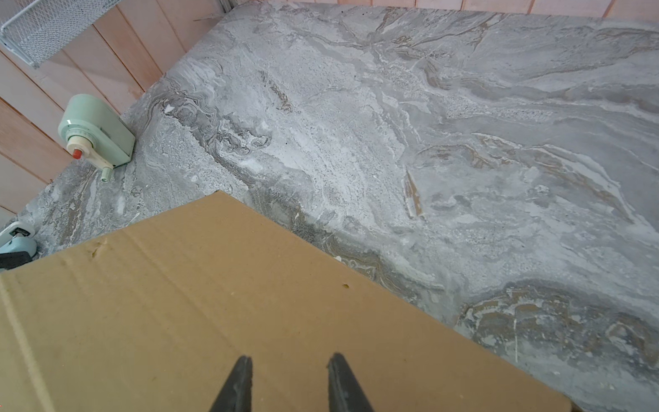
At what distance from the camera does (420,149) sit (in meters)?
0.308

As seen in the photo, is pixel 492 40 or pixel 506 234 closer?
pixel 506 234

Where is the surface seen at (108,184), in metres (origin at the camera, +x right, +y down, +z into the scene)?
(-0.329, -0.030, 0.375)

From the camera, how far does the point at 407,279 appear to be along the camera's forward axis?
244 mm

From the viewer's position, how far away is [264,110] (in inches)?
15.37

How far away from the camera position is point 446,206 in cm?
27.1

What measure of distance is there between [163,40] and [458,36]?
545 millimetres

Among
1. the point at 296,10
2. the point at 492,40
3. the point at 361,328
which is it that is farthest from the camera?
the point at 296,10

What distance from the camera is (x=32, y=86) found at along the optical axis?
0.406 m

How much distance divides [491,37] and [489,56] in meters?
0.034

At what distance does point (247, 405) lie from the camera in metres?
0.079

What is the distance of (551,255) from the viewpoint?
0.238 meters

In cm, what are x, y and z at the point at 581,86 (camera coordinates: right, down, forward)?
(23.8, -10.7, 31.3)

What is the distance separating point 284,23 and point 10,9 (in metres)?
0.407

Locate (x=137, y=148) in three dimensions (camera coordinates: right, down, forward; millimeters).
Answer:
(-301, -84, 403)

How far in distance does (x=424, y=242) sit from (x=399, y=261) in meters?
0.027

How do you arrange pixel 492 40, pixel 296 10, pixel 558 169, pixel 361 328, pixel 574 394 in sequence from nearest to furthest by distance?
pixel 361 328 → pixel 574 394 → pixel 558 169 → pixel 492 40 → pixel 296 10

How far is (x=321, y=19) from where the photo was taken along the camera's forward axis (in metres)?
0.480

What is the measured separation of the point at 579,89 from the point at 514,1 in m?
0.151

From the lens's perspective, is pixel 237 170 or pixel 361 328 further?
pixel 237 170

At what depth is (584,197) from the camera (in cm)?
25.6

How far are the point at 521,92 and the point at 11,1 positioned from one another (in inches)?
26.43

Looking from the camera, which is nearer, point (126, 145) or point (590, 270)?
point (590, 270)
